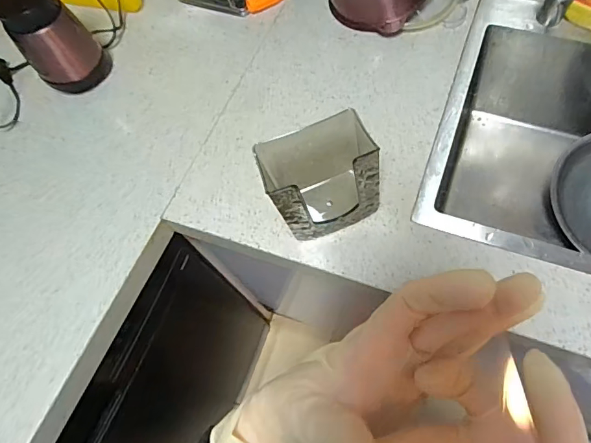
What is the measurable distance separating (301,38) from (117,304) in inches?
19.02

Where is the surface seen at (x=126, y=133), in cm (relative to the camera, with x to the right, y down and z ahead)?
(-24.7, -13.3, 68.9)

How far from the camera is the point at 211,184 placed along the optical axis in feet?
2.052

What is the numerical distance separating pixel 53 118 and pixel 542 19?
78.8 cm

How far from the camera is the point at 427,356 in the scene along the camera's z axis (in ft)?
0.750

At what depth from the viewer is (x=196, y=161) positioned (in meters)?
0.646

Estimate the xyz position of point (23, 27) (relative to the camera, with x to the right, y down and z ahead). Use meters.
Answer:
(-0.361, -0.263, 0.633)

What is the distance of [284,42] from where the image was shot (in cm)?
72.1

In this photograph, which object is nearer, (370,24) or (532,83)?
(370,24)

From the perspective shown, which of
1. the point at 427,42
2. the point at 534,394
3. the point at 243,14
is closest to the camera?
the point at 534,394

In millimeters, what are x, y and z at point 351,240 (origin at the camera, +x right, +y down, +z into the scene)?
(73, 23, 556)

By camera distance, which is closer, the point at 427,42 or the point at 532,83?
the point at 427,42

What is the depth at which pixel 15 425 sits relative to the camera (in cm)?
54.3

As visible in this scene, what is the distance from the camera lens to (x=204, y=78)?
0.710m

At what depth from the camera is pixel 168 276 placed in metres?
0.718

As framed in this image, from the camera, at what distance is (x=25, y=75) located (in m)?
0.772

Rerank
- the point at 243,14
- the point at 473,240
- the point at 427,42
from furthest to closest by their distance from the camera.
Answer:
the point at 243,14, the point at 427,42, the point at 473,240

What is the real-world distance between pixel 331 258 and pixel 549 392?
0.362 meters

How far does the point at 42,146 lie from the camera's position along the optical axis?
27.64 inches

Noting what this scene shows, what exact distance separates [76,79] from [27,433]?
1.606 feet

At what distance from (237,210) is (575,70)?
2.087 feet

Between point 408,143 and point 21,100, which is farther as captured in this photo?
point 21,100

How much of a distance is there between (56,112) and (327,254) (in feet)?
1.614
